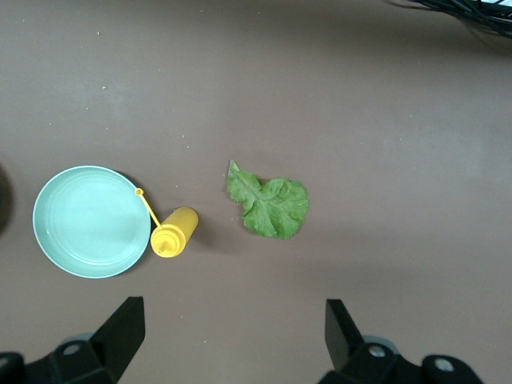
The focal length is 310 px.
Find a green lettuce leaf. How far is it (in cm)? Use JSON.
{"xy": [276, 206], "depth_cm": 56.0}
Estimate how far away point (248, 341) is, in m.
0.60
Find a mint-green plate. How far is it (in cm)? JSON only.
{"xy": [91, 222], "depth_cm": 54.9}
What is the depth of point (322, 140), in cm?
55.6
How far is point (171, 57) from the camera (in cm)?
52.6
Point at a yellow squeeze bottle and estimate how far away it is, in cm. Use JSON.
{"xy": [171, 235], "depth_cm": 41.0}
